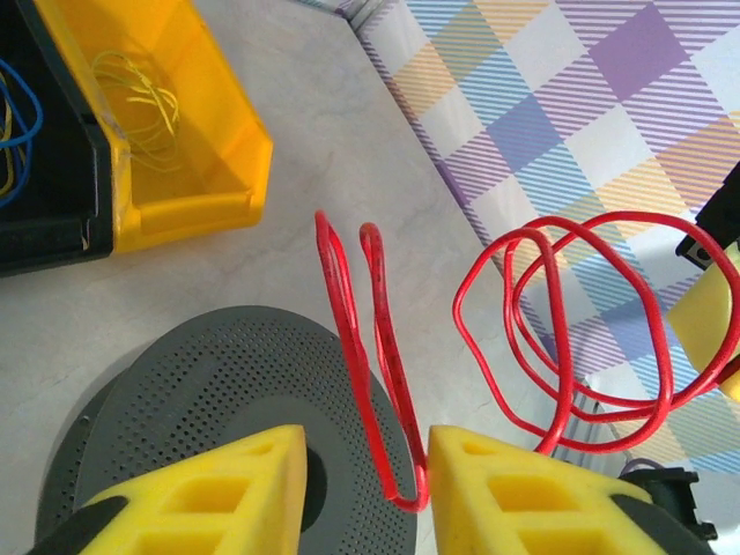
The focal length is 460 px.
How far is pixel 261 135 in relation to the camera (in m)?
0.335

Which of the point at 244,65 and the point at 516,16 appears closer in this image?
the point at 244,65

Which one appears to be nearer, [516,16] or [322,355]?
[322,355]

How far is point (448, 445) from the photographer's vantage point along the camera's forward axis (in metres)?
0.079

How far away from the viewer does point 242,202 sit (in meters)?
0.341

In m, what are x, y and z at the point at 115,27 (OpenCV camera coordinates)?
(-0.182, -0.185, 0.329)

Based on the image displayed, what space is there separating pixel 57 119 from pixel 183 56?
0.144 meters

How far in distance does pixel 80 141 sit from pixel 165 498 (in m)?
0.239

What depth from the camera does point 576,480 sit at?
68 millimetres

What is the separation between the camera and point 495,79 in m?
0.715

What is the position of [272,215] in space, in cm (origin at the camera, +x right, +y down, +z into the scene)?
(-8.4, -5.8, 41.8)

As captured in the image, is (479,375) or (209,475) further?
(479,375)

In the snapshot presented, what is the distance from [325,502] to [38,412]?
158 mm

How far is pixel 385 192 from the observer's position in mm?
580

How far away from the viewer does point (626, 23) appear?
0.607 m

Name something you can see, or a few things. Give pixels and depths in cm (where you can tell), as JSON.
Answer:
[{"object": "spool", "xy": [198, 383], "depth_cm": 22.8}, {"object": "red cables", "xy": [408, 504]}]

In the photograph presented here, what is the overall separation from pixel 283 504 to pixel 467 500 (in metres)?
0.029

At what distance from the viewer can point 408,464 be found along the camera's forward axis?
30.0 cm
